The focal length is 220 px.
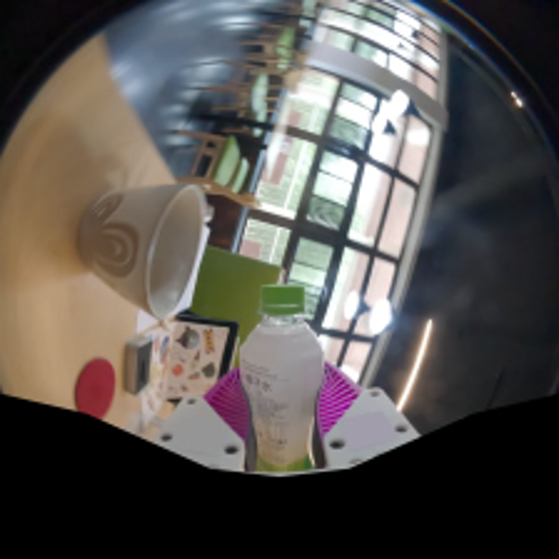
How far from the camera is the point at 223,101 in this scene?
1813 millimetres

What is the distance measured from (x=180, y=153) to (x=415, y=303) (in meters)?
3.53

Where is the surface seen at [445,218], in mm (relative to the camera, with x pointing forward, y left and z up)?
(2411, -2428, 884)

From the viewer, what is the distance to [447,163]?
2.28 m

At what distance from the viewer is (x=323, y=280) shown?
313.8 cm

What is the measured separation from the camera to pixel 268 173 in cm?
280.8

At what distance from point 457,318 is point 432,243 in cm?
119.6

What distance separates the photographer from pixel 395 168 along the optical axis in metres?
2.79

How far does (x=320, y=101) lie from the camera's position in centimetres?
249.2

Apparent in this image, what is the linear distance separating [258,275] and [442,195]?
3.18 metres

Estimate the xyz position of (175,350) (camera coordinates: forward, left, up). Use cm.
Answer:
(49.2, 26.5, -18.4)

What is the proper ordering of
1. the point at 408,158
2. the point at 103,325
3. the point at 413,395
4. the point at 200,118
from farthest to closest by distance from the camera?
the point at 408,158 > the point at 413,395 > the point at 200,118 > the point at 103,325

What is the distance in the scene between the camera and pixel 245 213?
9.208 feet

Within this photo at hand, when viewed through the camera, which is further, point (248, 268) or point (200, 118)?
point (200, 118)

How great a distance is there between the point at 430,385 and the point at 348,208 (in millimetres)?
2773

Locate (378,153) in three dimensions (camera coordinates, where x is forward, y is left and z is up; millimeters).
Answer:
(2731, -1527, 1946)

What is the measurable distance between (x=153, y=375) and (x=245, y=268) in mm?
747

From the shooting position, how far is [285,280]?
3103 millimetres

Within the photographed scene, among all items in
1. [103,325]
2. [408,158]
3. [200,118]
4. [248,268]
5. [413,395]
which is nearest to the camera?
[103,325]

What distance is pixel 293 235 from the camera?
9.833ft

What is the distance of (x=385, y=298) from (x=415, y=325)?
72.3cm

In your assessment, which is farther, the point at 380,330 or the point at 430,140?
the point at 430,140

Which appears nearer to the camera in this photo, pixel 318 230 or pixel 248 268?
pixel 248 268
